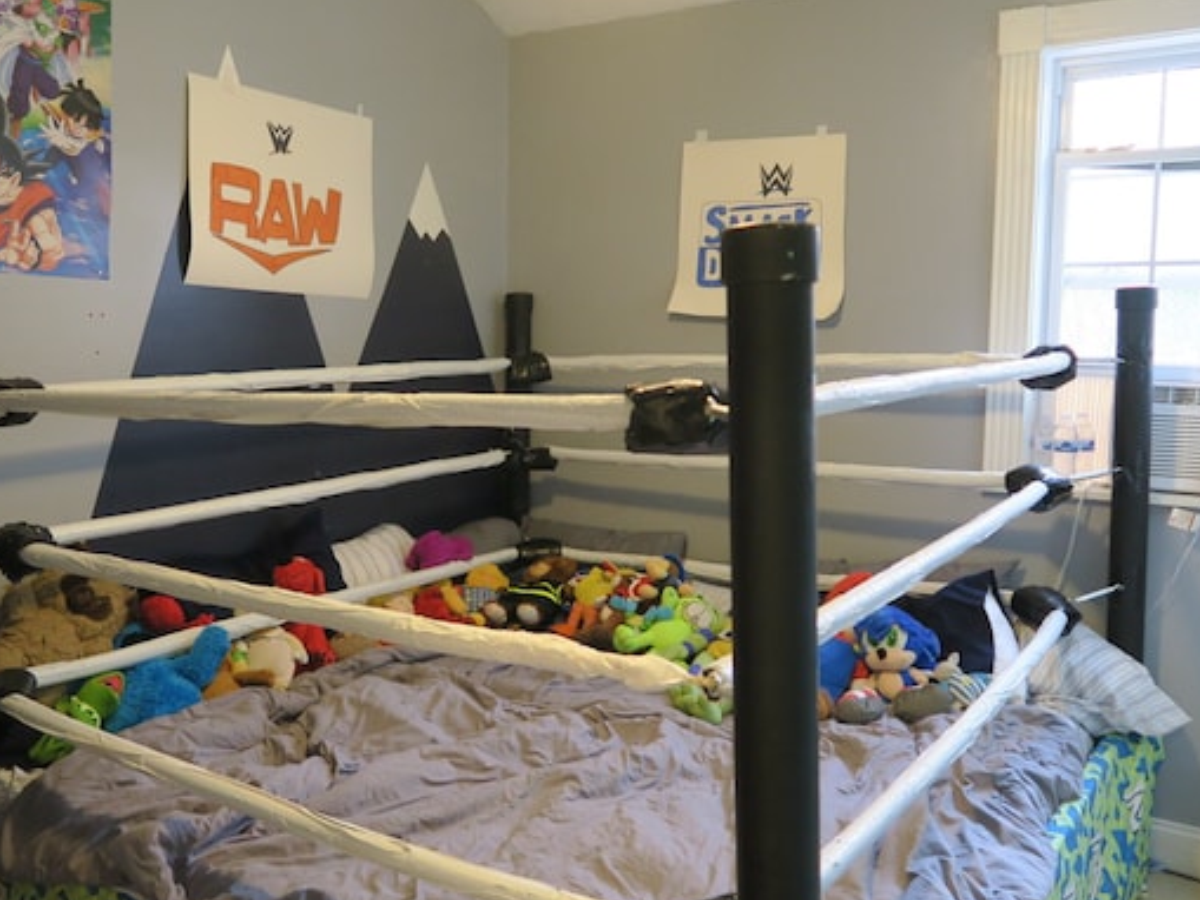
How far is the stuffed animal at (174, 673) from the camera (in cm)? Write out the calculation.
Edges: (104, 721), (230, 651)
Actual span ≈ 23.3 cm
Apparent span = √((230 - 104)² + (721 - 651)²) = 144 px
Focal length ≈ 1160 px
Depth = focal length × actual span / apparent span = 1160 × 23.3 / 144 = 187.7 cm
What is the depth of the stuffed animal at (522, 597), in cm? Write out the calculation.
Edges: (480, 607), (571, 607)
Actual span ≈ 19.4 cm
Apparent span = 571 - 480 = 91 px
Depth = focal length × actual span / apparent span = 1160 × 19.4 / 91 = 247.3 cm
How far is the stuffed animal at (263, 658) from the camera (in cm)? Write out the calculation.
Edges: (204, 697), (303, 646)
Actual span ≈ 19.9 cm
Apparent span = √((303 - 204)² + (697 - 646)²) = 111 px
Depth = focal length × actual span / apparent span = 1160 × 19.9 / 111 = 208.0 cm
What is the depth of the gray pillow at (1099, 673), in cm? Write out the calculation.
Edges: (1051, 649), (1170, 734)
Actual span ≈ 26.0 cm
Apparent span = √((1170 - 1051)² + (734 - 649)²) = 146 px
Depth = focal length × actual span / apparent span = 1160 × 26.0 / 146 = 206.6 cm
